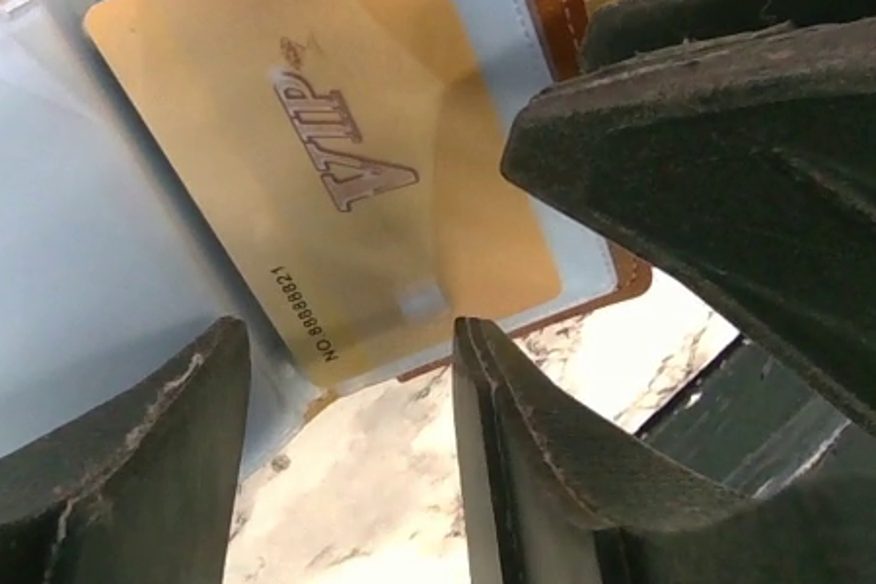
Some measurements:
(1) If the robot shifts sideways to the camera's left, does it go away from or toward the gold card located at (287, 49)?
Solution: Toward
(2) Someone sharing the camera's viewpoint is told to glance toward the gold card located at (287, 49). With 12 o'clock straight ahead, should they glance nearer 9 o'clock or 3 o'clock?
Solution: 9 o'clock
